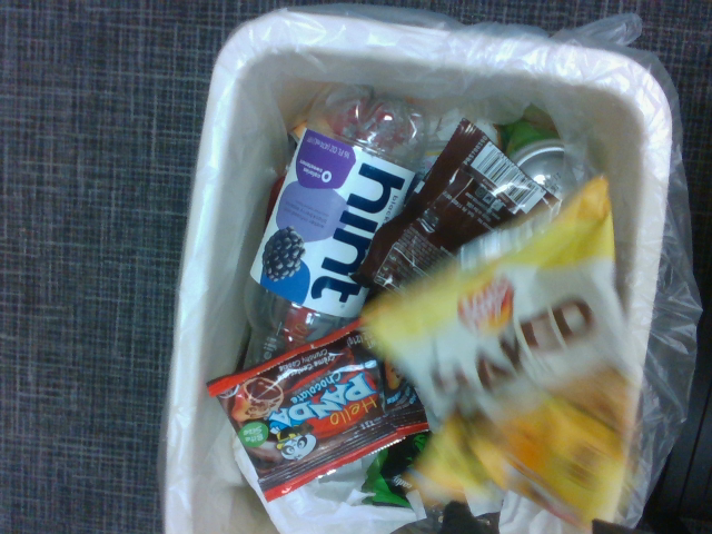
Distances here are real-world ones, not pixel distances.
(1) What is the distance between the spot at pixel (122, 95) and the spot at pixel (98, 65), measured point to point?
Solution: approx. 19 millimetres
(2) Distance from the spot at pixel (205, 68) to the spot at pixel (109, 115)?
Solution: approx. 56 millimetres
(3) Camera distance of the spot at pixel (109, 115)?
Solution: approx. 345 millimetres
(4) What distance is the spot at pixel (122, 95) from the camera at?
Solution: approx. 343 millimetres
